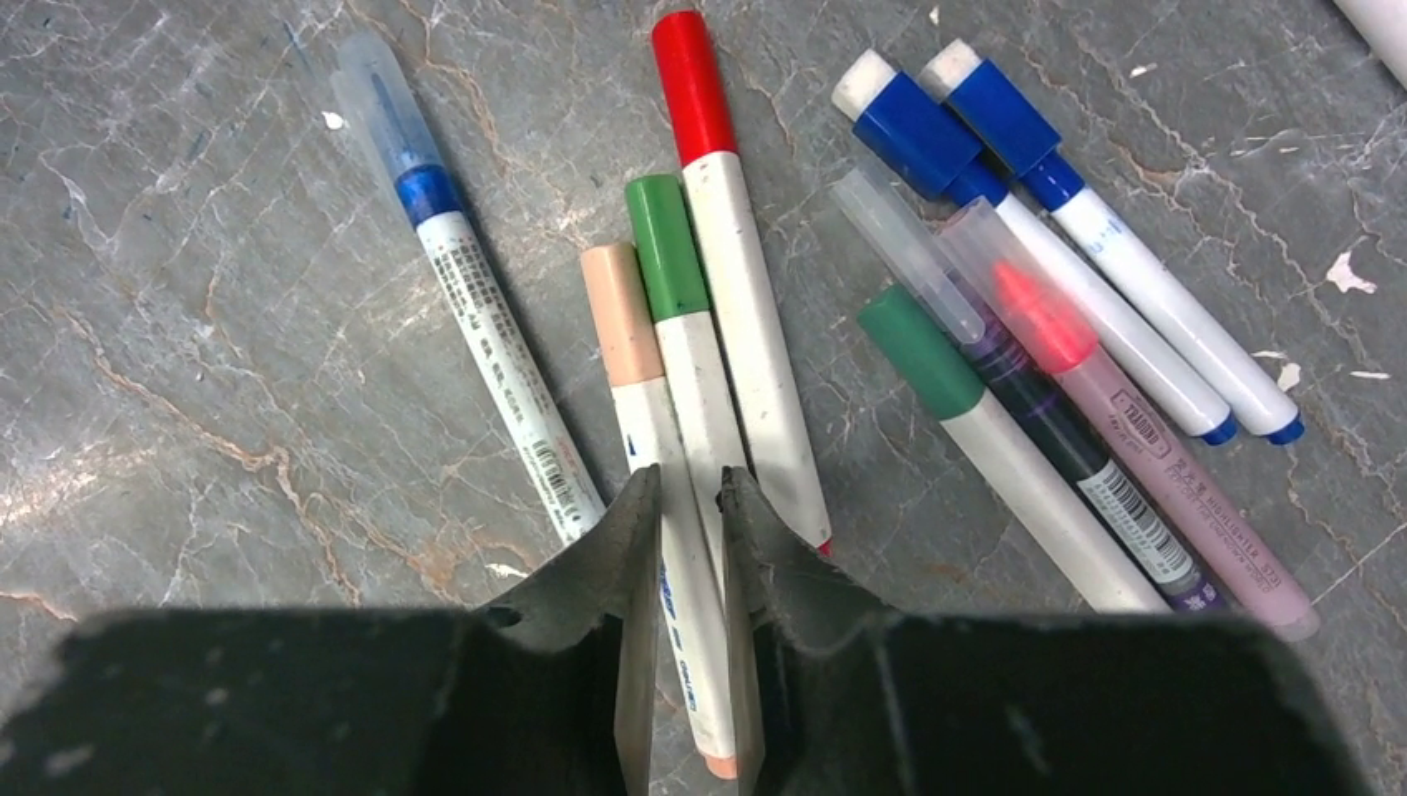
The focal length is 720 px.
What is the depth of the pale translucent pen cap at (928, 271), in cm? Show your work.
Actual span ≈ 4.3 cm
Edges: (848, 175), (981, 336)
Apparent span = √((981 − 848)² + (336 − 175)²) = 209 px
Distance = focal length × actual span / apparent span = 720 × 4.3 / 209 = 14.8 cm
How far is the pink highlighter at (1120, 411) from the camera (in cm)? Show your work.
Actual span ≈ 11.8 cm
Edges: (955, 215), (1309, 635)
Apparent span = √((1309 − 955)² + (635 − 215)²) = 549 px
Distance = focal length × actual span / apparent span = 720 × 11.8 / 549 = 15.5 cm
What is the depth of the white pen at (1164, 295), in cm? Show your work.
Actual span ≈ 11.0 cm
Edges: (939, 54), (1296, 436)
Apparent span = √((1296 − 939)² + (436 − 54)²) = 523 px
Distance = focal length × actual span / apparent span = 720 × 11.0 / 523 = 15.1 cm
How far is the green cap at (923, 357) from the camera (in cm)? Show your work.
Actual span ≈ 3.1 cm
Edges: (875, 297), (967, 410)
Apparent span = √((967 − 875)² + (410 − 297)²) = 146 px
Distance = focal length × actual span / apparent span = 720 × 3.1 / 146 = 15.3 cm
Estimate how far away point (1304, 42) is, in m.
0.151
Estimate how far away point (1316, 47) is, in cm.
15.1
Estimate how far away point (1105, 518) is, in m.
0.156
